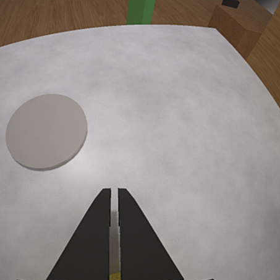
(1) Which one is farther, camera-wise: the spot at pixel 225,115 or the spot at pixel 52,146?
a. the spot at pixel 225,115 b. the spot at pixel 52,146
Solution: a.
(2) Which one is farther, camera-wise: the coaster at 46,131 or the spot at pixel 221,60?
a. the coaster at 46,131 b. the spot at pixel 221,60
Solution: b.
(3) Which one is farther, camera-wise: the spot at pixel 96,92 or the spot at pixel 244,38?
a. the spot at pixel 244,38 b. the spot at pixel 96,92
Solution: a.
(4) Which one is farther, camera-wise: the spot at pixel 190,15 or the spot at pixel 256,91?
a. the spot at pixel 256,91 b. the spot at pixel 190,15
Solution: b.
(5) If you measured straight from the spot at pixel 225,115 to the spot at pixel 256,91 with a ruler, what would you get?
a. 4.7 cm b. 3.2 cm c. 6.8 cm d. 10.0 cm
Solution: d.
